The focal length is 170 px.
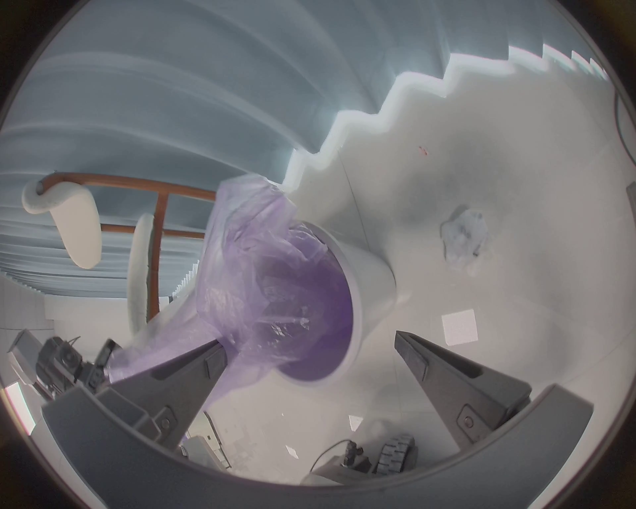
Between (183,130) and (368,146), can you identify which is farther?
(368,146)

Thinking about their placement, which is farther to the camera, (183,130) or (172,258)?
(172,258)

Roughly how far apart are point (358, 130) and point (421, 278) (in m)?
0.528

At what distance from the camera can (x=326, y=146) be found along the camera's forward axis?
0.598m

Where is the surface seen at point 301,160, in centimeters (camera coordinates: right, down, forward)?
(-6.6, -39.8, 67.1)

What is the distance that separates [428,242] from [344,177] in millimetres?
333

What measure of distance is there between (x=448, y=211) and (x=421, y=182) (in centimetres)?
10.5

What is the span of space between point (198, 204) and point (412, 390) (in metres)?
0.942

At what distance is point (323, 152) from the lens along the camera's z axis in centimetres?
60.2

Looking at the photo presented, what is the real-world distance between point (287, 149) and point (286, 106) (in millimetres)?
193

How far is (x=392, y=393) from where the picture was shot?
1.139 feet

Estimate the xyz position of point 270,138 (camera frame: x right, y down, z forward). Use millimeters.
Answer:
(-156, -383, 491)

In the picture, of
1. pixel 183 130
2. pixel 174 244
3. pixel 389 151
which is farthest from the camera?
pixel 174 244

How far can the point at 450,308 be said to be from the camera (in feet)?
1.018

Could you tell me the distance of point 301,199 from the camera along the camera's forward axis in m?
0.655

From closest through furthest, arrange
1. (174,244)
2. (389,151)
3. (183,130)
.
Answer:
1. (183,130)
2. (389,151)
3. (174,244)

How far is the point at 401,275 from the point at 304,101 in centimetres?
55.4

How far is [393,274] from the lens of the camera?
0.407 meters

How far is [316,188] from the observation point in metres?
0.611

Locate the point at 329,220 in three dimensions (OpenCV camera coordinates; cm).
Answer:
(4.0, -11.3, 55.6)

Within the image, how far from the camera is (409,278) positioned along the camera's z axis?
37.9 cm

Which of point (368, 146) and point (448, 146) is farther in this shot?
point (368, 146)

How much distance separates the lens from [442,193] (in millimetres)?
347
